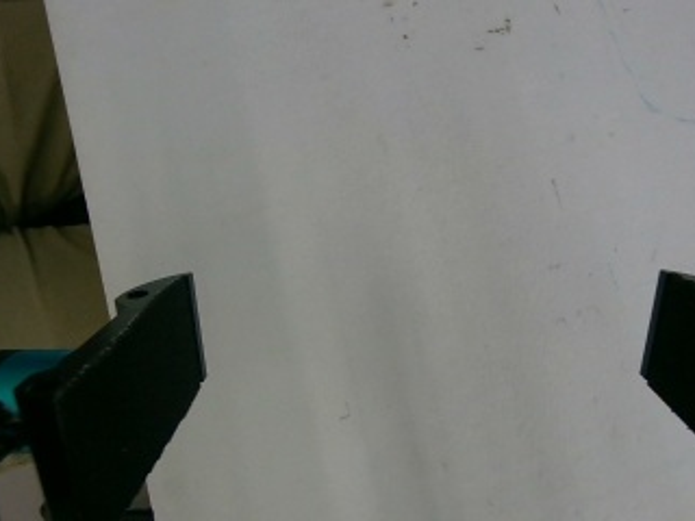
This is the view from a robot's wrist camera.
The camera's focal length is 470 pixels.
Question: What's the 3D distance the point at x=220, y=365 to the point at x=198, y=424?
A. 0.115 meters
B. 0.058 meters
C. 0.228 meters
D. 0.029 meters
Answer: D

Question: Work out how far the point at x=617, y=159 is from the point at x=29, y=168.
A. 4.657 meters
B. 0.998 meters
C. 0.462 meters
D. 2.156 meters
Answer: C

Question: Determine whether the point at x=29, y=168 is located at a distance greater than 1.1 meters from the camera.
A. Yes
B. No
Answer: B

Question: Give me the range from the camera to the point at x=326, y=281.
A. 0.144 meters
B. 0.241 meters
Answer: B

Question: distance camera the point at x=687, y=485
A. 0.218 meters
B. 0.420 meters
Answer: A

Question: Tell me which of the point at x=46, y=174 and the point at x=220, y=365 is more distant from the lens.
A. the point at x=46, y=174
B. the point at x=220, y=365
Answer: A

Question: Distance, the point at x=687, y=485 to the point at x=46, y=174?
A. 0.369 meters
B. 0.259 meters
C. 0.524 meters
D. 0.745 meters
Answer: C

